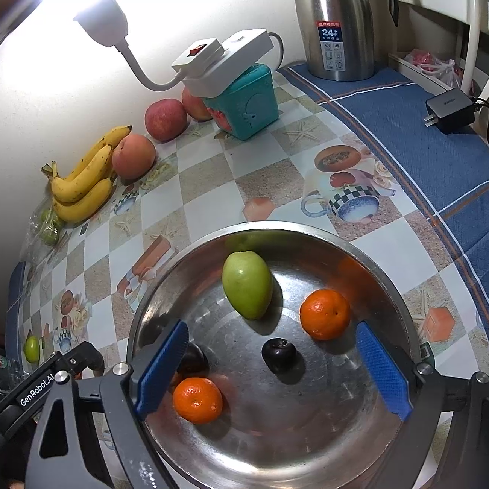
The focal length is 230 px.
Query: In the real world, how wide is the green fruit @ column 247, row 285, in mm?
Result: approximately 39 mm
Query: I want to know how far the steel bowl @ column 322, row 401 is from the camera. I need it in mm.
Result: approximately 153 mm
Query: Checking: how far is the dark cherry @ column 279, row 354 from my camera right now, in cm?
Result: approximately 15.2 cm
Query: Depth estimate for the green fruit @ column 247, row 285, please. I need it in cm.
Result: approximately 16.7 cm
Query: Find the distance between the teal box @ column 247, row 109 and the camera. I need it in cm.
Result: approximately 23.5 cm
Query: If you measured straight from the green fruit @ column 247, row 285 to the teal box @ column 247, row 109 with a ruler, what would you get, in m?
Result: approximately 0.210 m
